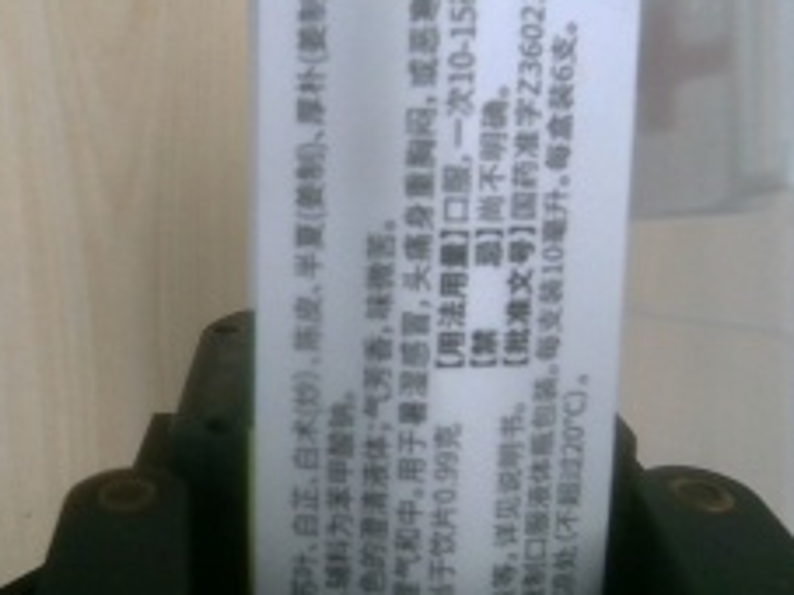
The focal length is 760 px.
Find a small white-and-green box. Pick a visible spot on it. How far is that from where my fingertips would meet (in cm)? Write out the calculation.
Where the fingertips would meet: at (355, 377), depth ≈ 11.2 cm
Small white-and-green box: at (438, 302), depth ≈ 6.1 cm
Forward = object depth - fingertip depth = 6.1 - 11.2 = -5.1 cm
Right of the fingertips ≈ 0.3 cm
Down from the fingertips ≈ -1.0 cm
Total distance = √(forward² + right² + down²) = √((-5.1)² + 0.3² + (-1.0)²) = 5.2 cm
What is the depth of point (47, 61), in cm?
22.3
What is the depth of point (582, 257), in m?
0.06
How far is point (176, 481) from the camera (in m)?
0.08
